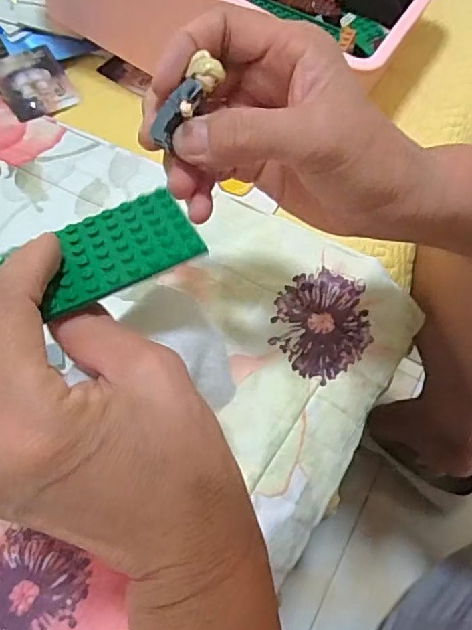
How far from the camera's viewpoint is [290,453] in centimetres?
33.1

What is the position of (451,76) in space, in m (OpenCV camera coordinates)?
(0.199, -0.220, 0.506)

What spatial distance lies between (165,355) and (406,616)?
0.567 meters

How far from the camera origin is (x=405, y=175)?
0.235m

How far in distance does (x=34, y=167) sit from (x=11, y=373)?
320 mm

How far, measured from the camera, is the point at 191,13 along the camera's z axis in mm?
379

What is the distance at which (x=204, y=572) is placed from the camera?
0.547ft

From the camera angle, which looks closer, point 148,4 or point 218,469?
point 218,469

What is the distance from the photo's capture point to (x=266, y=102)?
253mm

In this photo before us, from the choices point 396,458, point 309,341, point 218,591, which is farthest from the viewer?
point 396,458

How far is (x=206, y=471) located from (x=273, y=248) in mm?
259

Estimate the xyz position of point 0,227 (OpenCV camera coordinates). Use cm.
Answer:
(-17.8, -6.5, 39.3)

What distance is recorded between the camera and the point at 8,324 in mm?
153

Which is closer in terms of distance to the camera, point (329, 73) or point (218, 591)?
point (218, 591)

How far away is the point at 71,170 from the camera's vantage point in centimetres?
41.8

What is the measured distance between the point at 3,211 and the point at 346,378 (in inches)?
11.15

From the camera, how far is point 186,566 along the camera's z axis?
16.7 centimetres

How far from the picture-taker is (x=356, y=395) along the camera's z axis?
0.357 meters

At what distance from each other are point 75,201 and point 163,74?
20.4 centimetres

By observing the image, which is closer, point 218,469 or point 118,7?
point 218,469

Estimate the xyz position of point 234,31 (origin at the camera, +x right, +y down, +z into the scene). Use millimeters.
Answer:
(-1, -122, 231)

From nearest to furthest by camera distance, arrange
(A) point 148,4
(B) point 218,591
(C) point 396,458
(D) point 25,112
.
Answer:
(B) point 218,591 < (A) point 148,4 < (D) point 25,112 < (C) point 396,458

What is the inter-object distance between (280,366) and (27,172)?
255 mm
